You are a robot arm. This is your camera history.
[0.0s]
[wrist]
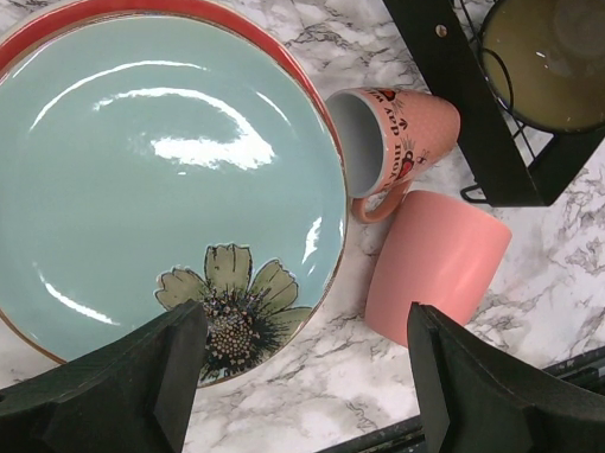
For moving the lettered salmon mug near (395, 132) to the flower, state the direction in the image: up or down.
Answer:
down
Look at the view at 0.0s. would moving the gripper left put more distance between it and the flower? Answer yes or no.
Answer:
no
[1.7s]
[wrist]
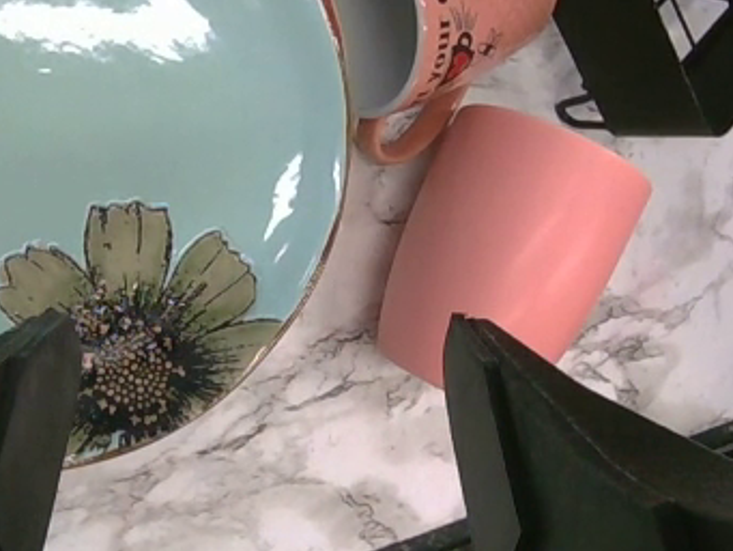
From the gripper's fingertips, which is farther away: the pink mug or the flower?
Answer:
pink mug
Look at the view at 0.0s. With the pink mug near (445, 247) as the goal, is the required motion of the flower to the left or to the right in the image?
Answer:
right
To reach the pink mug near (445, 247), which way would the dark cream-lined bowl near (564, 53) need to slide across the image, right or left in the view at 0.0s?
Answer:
left
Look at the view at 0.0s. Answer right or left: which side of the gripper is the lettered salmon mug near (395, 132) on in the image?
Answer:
right
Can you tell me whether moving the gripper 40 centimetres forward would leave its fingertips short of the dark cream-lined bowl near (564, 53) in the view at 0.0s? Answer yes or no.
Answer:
no
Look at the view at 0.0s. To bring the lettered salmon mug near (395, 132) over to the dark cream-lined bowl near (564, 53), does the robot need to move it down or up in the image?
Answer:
up
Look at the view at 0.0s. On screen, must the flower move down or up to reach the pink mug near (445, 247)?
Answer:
up
